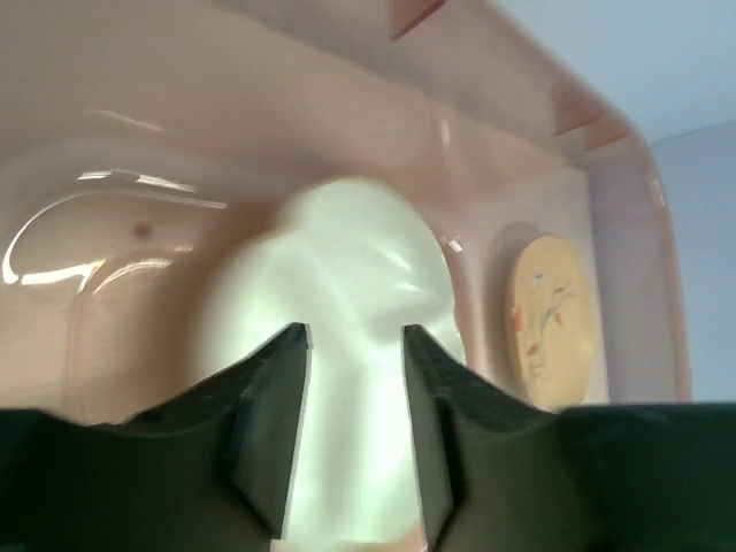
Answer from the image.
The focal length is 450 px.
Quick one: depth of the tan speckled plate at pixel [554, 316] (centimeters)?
49.0 centimeters

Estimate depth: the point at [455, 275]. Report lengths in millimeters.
379 millimeters

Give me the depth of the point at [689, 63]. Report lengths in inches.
15.2 inches

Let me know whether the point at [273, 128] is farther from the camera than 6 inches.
yes

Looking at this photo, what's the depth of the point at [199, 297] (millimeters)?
223 millimeters

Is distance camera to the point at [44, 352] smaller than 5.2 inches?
no

